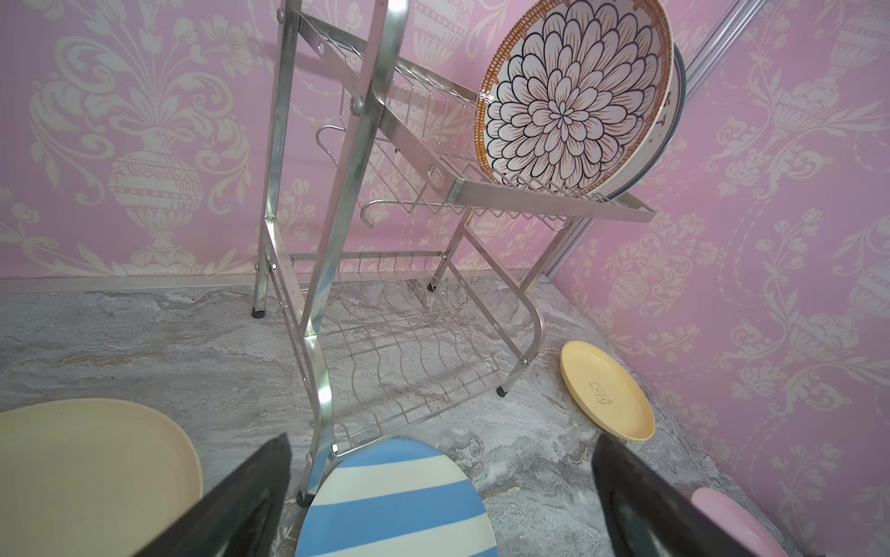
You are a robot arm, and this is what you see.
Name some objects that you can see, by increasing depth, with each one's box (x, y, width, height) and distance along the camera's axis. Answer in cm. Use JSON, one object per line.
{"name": "cream plate", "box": [597, 45, 89, 154], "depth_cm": 31.2}
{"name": "flower patterned plate", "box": [474, 0, 200, 194], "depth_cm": 33.1}
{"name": "blue white striped plate", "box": [296, 439, 202, 118], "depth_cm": 33.5}
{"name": "metal dish rack", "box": [253, 0, 402, 506], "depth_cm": 48.5}
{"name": "pink plate", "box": [692, 487, 96, 70], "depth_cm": 50.5}
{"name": "yellow plate", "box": [560, 341, 95, 100], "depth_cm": 62.5}

